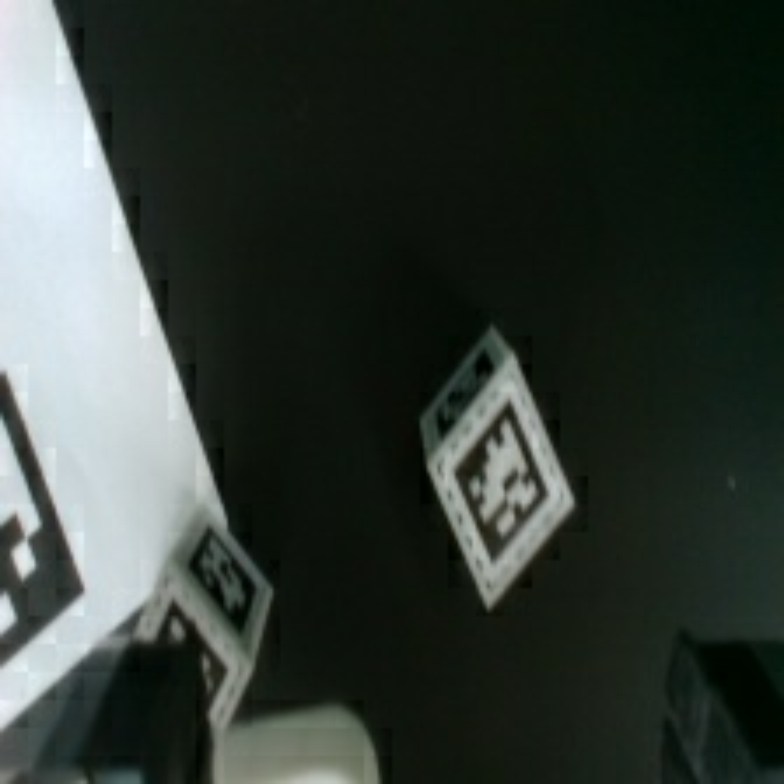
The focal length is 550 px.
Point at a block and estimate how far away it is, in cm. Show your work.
Location: (498, 481)
Edge pixels: (436, 489), (546, 444)
Span in the image = √((546 - 436)² + (489 - 444)²) = 119 px
Physical span ≈ 3.2 cm
Distance from the camera = focal length · physical span / span in the image = 550 · 3.2 / 119 = 14.8 cm
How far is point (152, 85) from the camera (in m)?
0.17
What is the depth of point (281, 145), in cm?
17.5
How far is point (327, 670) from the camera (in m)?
0.20
